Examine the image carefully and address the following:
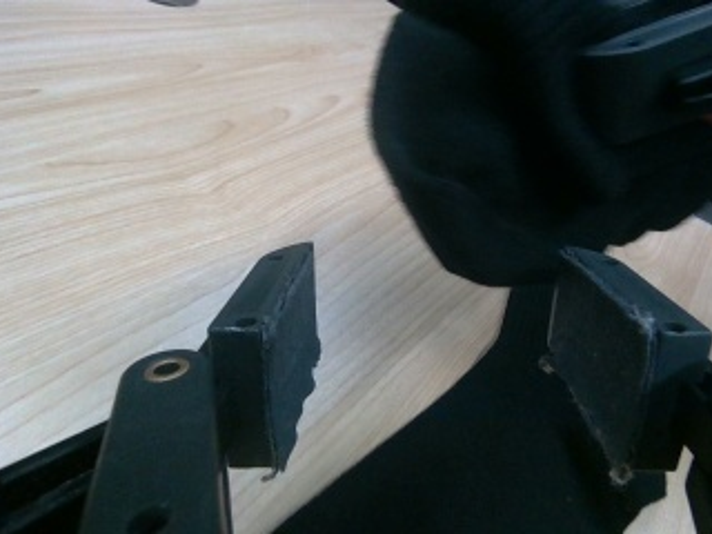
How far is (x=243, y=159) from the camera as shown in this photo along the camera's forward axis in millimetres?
269

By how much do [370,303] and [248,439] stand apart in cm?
14.6

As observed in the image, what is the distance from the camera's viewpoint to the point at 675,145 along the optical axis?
0.126 m

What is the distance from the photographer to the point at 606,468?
0.187 meters

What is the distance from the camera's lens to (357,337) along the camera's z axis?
207 millimetres

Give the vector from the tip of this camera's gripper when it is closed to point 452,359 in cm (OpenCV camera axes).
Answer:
(2.5, 3.3, 9.9)

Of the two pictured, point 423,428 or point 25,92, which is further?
point 25,92

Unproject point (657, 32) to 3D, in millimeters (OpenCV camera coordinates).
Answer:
(68, -53, 104)

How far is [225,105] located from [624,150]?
0.243 m

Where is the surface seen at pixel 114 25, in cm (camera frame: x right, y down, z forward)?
(-15.9, -15.9, 32.9)

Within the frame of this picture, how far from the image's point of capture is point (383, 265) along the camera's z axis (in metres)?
0.241

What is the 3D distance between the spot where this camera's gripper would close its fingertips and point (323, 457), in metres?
0.085

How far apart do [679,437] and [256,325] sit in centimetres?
6.6

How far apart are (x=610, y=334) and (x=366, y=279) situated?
158 mm

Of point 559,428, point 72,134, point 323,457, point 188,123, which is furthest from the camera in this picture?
point 188,123

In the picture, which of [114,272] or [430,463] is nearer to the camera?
[430,463]

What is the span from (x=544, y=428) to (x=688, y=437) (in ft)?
0.452

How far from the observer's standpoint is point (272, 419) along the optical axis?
3.03 inches

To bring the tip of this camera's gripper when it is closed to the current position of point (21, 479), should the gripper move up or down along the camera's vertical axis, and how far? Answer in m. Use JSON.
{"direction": "down", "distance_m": 0.018}

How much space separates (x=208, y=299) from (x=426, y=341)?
0.309 feet

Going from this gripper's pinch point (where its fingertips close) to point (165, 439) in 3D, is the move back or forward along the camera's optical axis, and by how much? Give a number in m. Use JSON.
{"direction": "back", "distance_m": 0.055}

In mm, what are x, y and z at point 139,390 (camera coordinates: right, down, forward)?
(-28, 16, 66)

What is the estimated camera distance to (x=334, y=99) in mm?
345

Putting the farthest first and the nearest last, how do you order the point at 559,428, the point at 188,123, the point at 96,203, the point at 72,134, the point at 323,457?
the point at 188,123
the point at 72,134
the point at 96,203
the point at 559,428
the point at 323,457

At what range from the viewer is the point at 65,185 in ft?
0.723

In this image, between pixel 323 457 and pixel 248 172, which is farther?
pixel 248 172

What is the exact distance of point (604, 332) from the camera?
8.0cm
